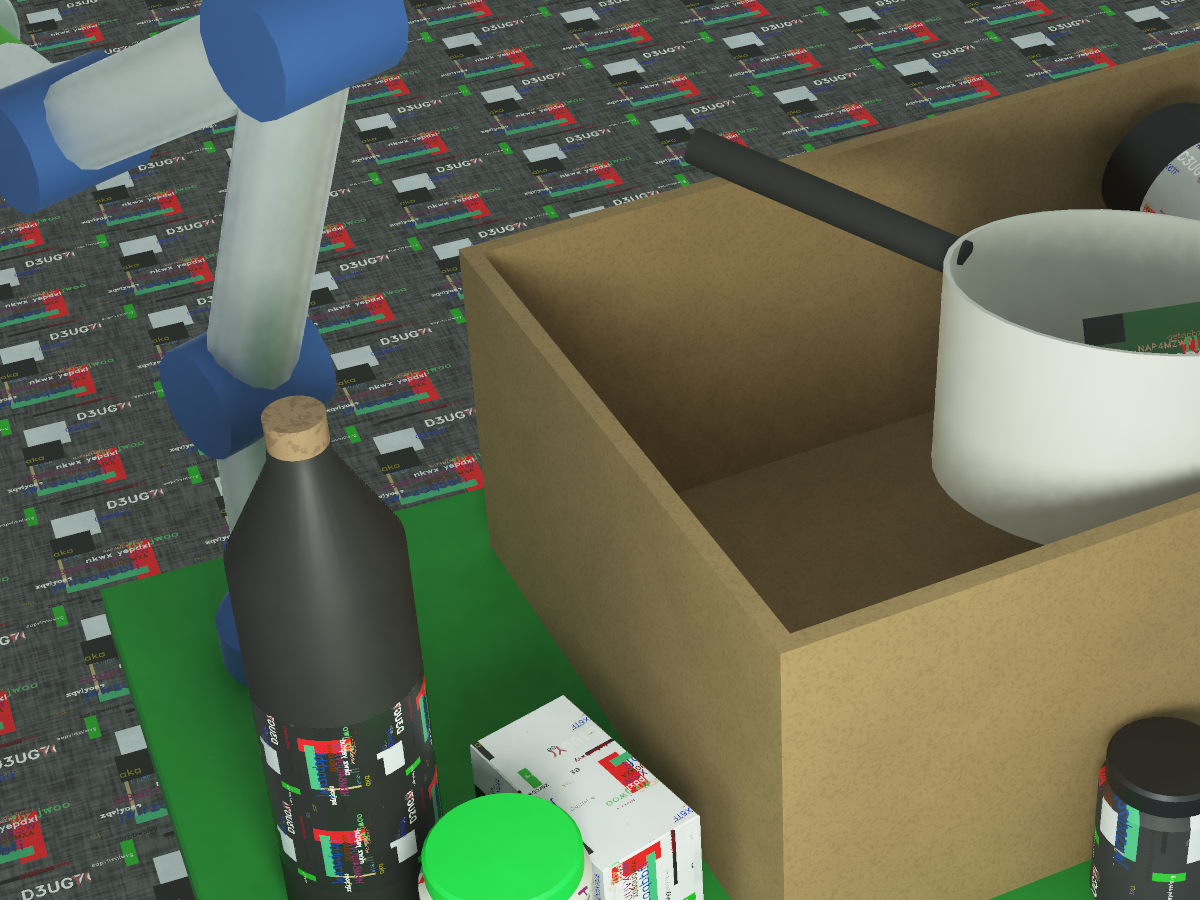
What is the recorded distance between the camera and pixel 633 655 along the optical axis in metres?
1.30

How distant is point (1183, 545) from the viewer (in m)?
1.17

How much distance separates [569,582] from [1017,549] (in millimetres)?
296

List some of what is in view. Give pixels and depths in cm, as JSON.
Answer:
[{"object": "box", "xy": [600, 799], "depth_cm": 122.7}]

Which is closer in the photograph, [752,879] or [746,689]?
[746,689]

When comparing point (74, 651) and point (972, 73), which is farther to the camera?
point (972, 73)

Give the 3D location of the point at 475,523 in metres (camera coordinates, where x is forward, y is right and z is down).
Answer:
(1.541, -0.080, 0.047)

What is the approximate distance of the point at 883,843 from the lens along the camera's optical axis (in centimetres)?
119.6

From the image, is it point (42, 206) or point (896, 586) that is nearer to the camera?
point (42, 206)

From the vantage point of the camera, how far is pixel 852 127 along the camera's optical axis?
12.573ft

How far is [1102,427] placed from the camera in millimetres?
1194

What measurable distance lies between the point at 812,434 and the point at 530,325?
1.023 feet

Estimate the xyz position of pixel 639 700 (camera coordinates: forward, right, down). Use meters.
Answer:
(1.317, 0.022, 0.137)

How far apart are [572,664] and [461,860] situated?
0.28 metres

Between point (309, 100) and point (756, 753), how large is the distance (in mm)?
377

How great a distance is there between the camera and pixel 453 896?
1.13 metres

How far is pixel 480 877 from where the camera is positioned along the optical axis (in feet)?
3.75

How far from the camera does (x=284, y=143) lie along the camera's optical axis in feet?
3.76
